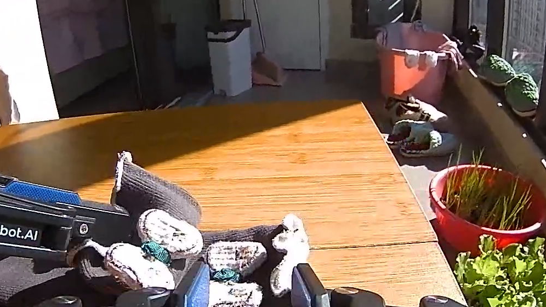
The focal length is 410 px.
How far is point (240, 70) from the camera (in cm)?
221.3
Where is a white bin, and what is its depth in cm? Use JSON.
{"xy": [231, 36], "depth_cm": 205.2}
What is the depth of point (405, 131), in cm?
155.5
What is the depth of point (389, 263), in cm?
23.0
